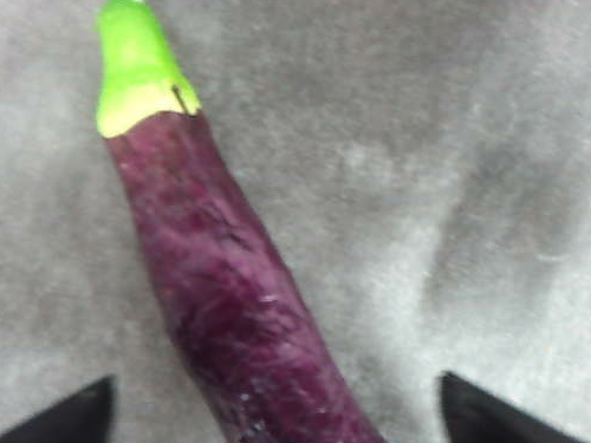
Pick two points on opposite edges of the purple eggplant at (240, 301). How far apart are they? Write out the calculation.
Actual span ≈ 3.2 cm
Opposite edges: (173, 340), (290, 274)
Apparent span = sqrt((290 - 173)^2 + (340 - 274)^2) = 134 px
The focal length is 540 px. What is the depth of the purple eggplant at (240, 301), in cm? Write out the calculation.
Depth = focal length * actual span / apparent span = 540 * 3.2 / 134 = 12.9 cm
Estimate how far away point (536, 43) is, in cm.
16.1
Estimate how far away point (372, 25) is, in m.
0.150
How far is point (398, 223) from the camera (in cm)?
16.0
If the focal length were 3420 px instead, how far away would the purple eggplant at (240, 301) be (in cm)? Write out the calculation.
Depth = focal length * actual span / apparent span = 3420 * 3.2 / 134 = 81.7 cm
